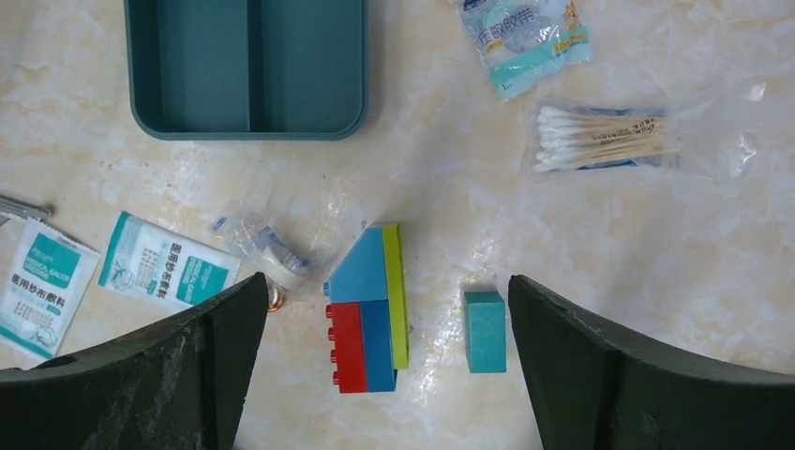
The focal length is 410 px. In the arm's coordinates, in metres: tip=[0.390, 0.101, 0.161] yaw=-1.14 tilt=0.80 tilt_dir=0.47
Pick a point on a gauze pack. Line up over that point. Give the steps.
Gauze pack: pixel (53, 264)
Going straight down, the gripper lands at: (397, 248)
Error right in the image ≈ -0.265 m
Error up in the image ≈ -0.020 m
Image right, in the arm's axes = (cos(yaw), sin(yaw)) = (cos(-1.14), sin(-1.14)) = (0.418, -0.909)
Image up, in the arm's axes = (-sin(yaw), cos(yaw)) = (0.909, 0.418)
Move = error right × image right + error up × image up = -0.265 × (0.418, -0.909) + (-0.020) × (0.909, 0.418) = (-0.129, 0.233) m
New position = tip + move = (0.390, 0.101) + (-0.129, 0.233) = (0.261, 0.334) m
Distance to move = √((-0.129)² + 0.233²) = 0.266 m
Lined up to begin with (within 0.02 m)? 0.266 ≥ 0.02, so no
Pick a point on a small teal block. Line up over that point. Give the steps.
Small teal block: pixel (484, 304)
Going straight down, the gripper lands at: (397, 248)
Error right in the image ≈ 0.057 m
Error up in the image ≈ -0.038 m
Image right, in the arm's axes = (cos(yaw), sin(yaw)) = (cos(-1.14), sin(-1.14)) = (0.418, -0.909)
Image up, in the arm's axes = (-sin(yaw), cos(yaw)) = (0.909, 0.418)
Move = error right × image right + error up × image up = 0.057 × (0.418, -0.909) + (-0.038) × (0.909, 0.418) = (-0.011, -0.068) m
New position = tip + move = (0.390, 0.101) + (-0.011, -0.068) = (0.379, 0.033) m
Distance to move = √((-0.011)² + (-0.068)²) = 0.069 m
Lined up to begin with (within 0.02 m)? 0.069 ≥ 0.02, so no
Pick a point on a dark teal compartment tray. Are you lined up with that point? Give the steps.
Dark teal compartment tray: pixel (249, 66)
Going straight down, the gripper lands at: (397, 248)
Error right in the image ≈ -0.100 m
Error up in the image ≈ 0.120 m
Image right, in the arm's axes = (cos(yaw), sin(yaw)) = (cos(-1.14), sin(-1.14)) = (0.418, -0.909)
Image up, in the arm's axes = (-sin(yaw), cos(yaw)) = (0.909, 0.418)
Move = error right × image right + error up × image up = -0.100 × (0.418, -0.909) + 0.120 × (0.909, 0.418) = (0.067, 0.141) m
New position = tip + move = (0.390, 0.101) + (0.067, 0.141) = (0.457, 0.242) m
Distance to move = √(0.067² + 0.141²) = 0.156 m
Lined up (within 0.02 m)? 0.156 ≥ 0.02, so no
